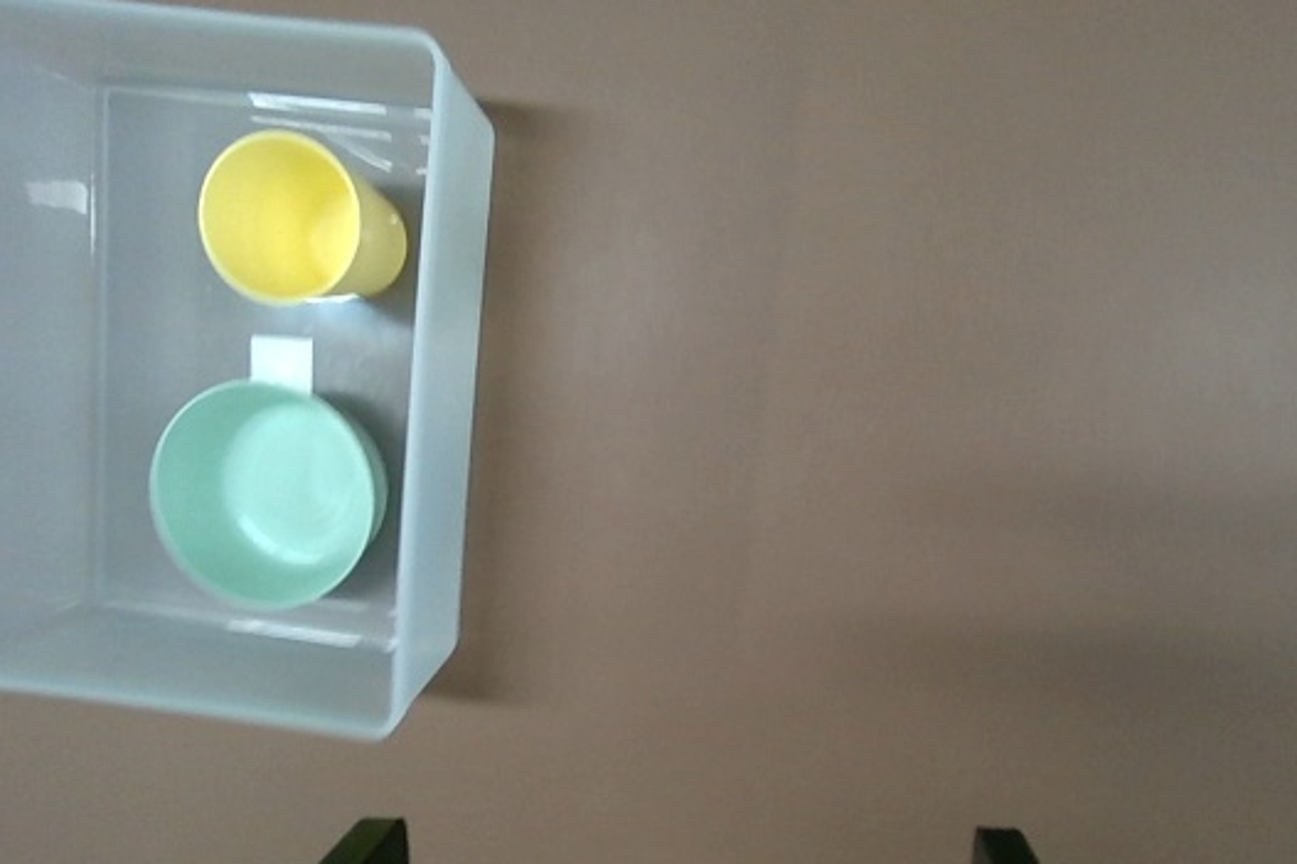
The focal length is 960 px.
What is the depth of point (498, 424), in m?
0.530
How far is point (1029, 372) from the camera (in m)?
0.511
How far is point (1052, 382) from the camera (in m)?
0.511
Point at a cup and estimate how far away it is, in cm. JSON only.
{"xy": [294, 227], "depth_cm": 50.2}
